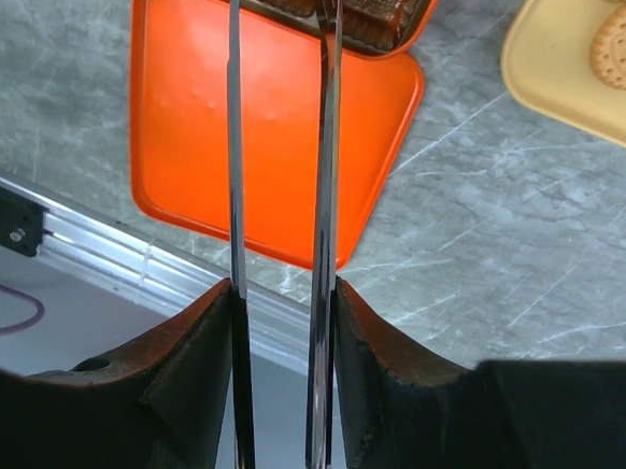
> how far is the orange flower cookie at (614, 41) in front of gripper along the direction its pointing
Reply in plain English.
Looks like 13.5 cm.
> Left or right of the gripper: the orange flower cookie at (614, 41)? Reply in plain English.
The orange flower cookie at (614, 41)? right.
